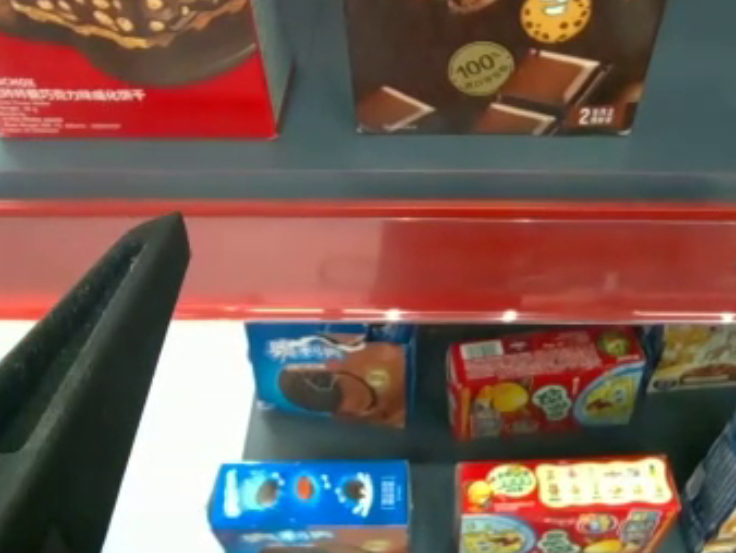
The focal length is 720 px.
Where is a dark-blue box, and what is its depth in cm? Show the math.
Location: (308, 517)
Edge pixels: (210, 517), (408, 517)
Apparent size = 408 - 210 = 198 px
Actual size ~ 13.1 cm
Depth = focal length * actual size / apparent size = 720 * 13.1 / 198 = 47.6 cm
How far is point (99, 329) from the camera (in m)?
0.10
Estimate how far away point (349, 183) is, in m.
0.23
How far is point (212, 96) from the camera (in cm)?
22.4
